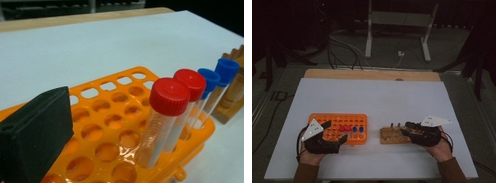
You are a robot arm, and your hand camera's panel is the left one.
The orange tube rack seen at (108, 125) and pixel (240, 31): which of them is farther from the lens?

Pixel (240, 31), it's more distant.

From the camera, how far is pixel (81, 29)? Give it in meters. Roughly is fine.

Approximately 0.41 meters.

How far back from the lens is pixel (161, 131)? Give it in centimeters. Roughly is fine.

I'd say 10 centimeters.

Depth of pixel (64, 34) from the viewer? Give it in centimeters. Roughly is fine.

Roughly 38 centimeters from the viewpoint.

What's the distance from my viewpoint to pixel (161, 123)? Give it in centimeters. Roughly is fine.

Approximately 10 centimeters.

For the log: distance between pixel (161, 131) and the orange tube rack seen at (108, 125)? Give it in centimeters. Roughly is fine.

They're about 8 centimeters apart.

